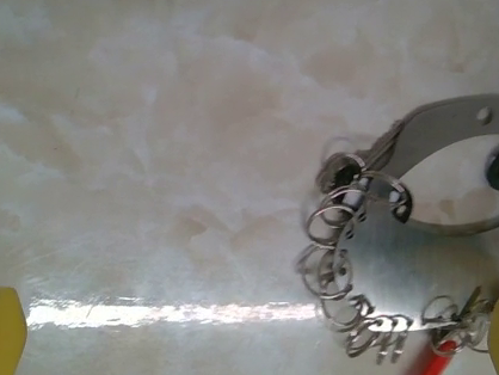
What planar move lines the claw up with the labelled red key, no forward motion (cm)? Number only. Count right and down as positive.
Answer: (9.9, 14.8)
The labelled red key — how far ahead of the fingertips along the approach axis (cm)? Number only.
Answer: 10.8
